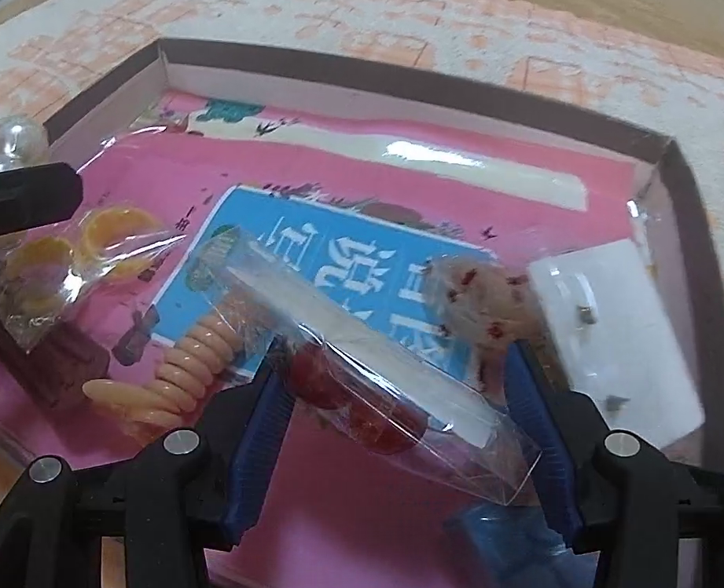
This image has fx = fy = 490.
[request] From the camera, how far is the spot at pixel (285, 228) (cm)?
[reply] Estimated at 19.8 centimeters.
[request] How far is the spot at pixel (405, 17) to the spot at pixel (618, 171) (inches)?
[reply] About 9.1 inches, straight-line.
